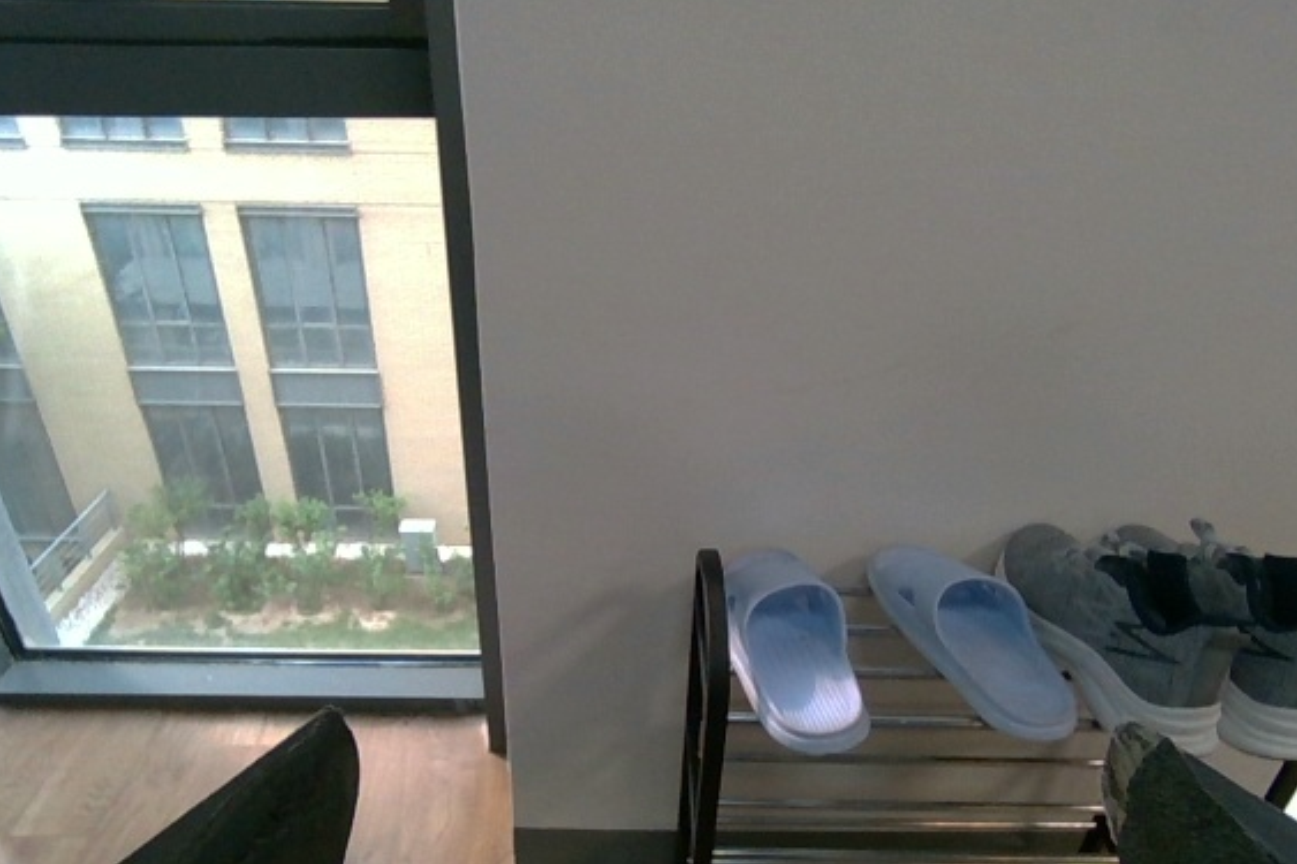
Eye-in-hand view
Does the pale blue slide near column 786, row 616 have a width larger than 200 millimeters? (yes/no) No.
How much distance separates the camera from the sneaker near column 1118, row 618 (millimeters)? 635 millimeters.
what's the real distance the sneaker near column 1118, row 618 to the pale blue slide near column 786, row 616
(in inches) 9.2 inches.
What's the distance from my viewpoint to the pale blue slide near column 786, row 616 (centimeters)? 72.1 centimeters.
